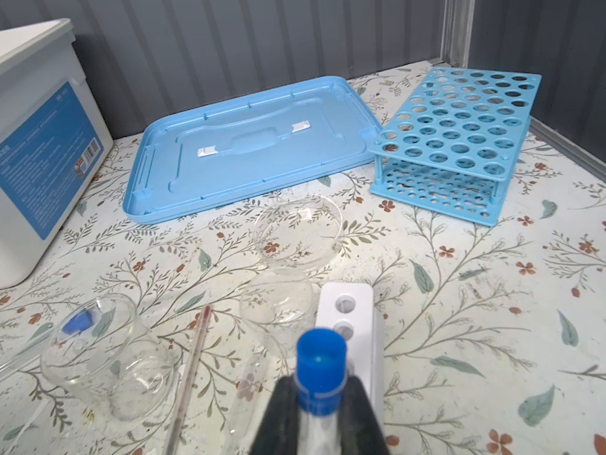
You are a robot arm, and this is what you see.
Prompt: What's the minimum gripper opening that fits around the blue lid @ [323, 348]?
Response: 12 millimeters

